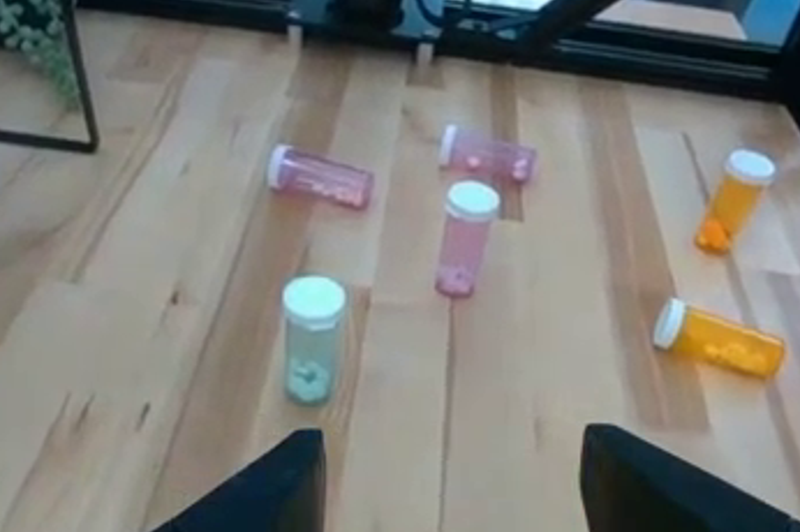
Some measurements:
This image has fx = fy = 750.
Operator: Which would survive longer if the image were gradually cropped from the left: the white cap at [313, 292] or the pink bottle at [472, 209]?
Robot: the pink bottle
Operator: To crop the pink bottle at [472, 209] out of this picture while leaving the white cap at [313, 292] in, which edge, right or left, should the crop come from?
Robot: right
